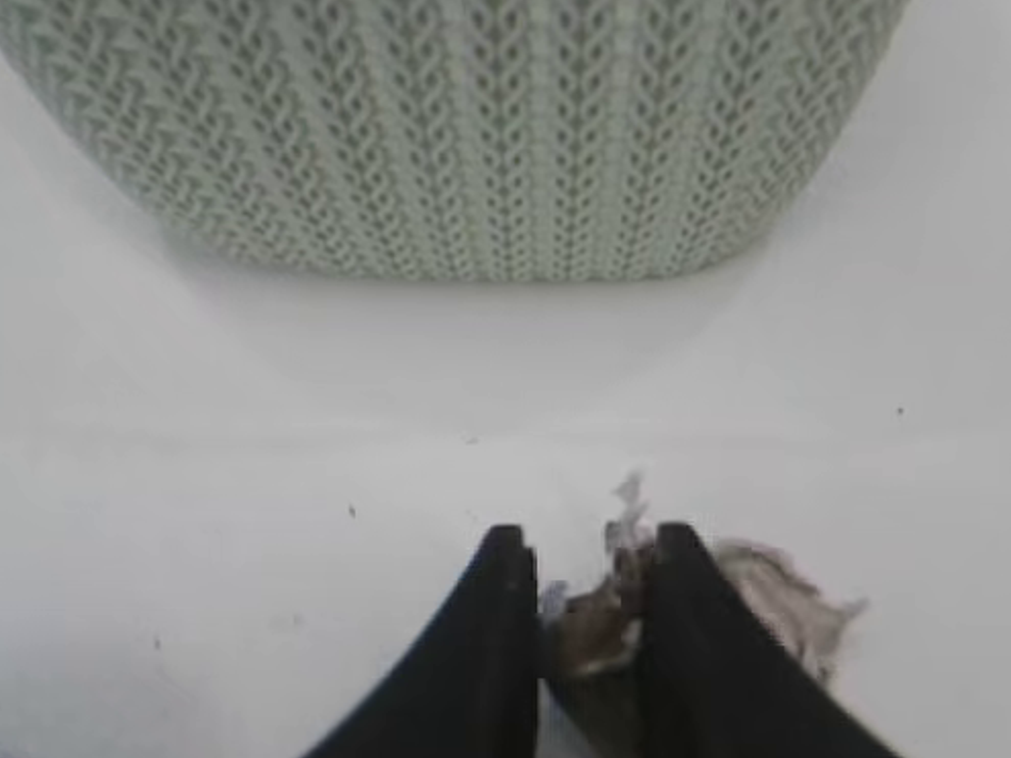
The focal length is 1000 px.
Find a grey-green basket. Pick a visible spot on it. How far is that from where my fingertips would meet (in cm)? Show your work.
Where the fingertips would meet: at (582, 555), depth ~ 12.1 cm
Grey-green basket: at (448, 121), depth ~ 13.9 cm
Forward = object depth - fingertip depth = 13.9 - 12.1 = 1.8 cm
Right of the fingertips ~ -1.9 cm
Down from the fingertips ~ -5.6 cm
Distance = sqrt(forward**2 + right**2 + down**2) = sqrt(1.8**2 + (-1.9)**2 + (-5.6)**2) = 6.2 cm
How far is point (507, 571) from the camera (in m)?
0.103
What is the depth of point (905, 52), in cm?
22.9
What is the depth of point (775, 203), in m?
0.168
